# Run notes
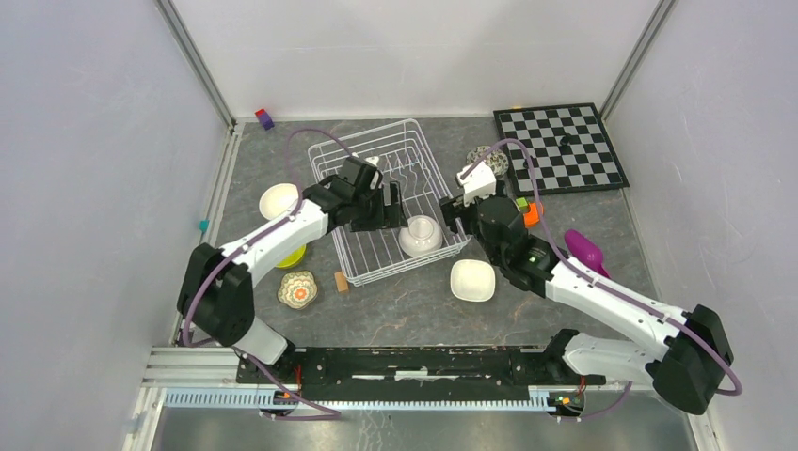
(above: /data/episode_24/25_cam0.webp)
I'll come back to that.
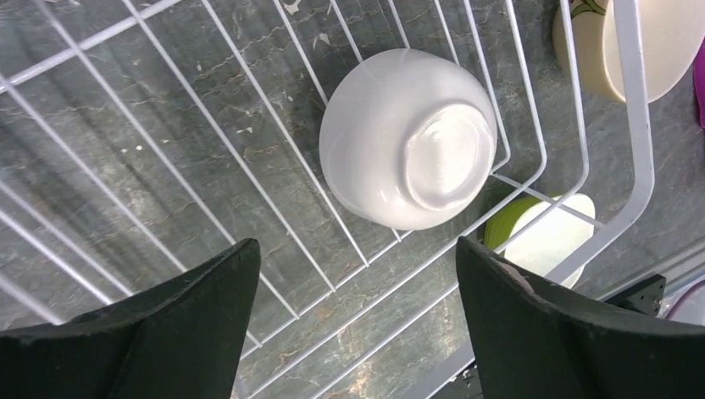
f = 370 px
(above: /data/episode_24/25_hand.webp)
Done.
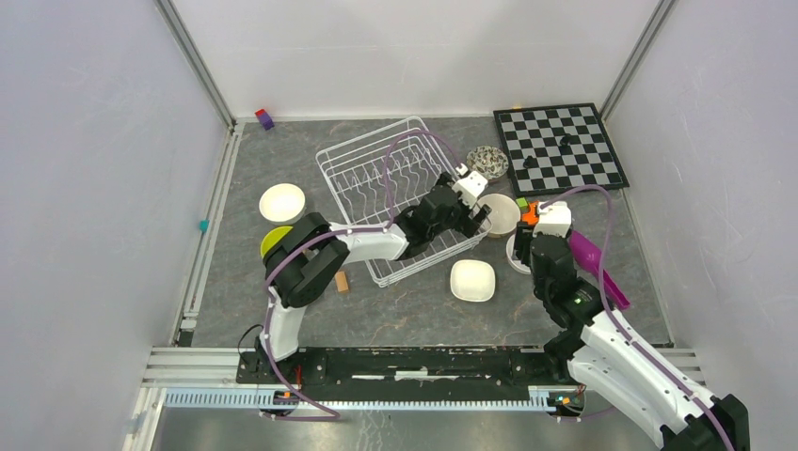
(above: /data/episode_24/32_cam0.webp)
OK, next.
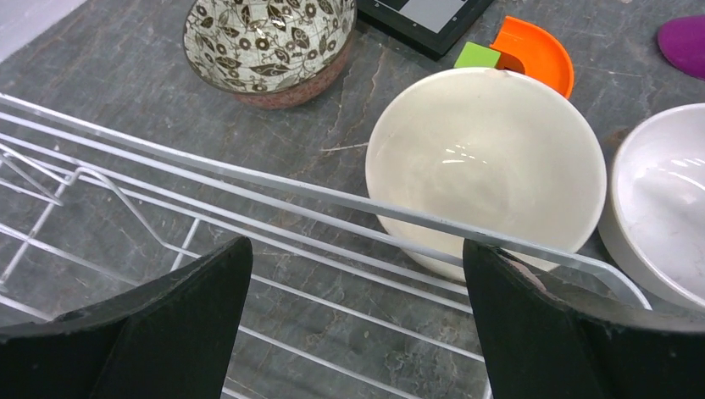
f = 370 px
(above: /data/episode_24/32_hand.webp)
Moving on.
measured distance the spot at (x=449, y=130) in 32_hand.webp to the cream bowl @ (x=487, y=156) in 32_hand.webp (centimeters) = 3.1
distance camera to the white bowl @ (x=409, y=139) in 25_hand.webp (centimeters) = 18.0
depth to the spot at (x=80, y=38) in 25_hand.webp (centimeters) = 18.0
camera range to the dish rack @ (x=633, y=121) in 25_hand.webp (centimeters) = 19.3
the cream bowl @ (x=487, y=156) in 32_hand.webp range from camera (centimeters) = 23.2
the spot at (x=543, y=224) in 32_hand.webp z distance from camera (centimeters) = 19.3
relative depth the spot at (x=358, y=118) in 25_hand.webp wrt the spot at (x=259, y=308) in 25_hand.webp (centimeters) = -7.9
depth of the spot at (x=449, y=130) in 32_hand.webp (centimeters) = 22.6
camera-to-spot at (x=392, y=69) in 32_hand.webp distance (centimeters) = 28.2
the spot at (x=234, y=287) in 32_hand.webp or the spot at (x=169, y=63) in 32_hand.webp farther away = spot at (x=169, y=63) in 32_hand.webp
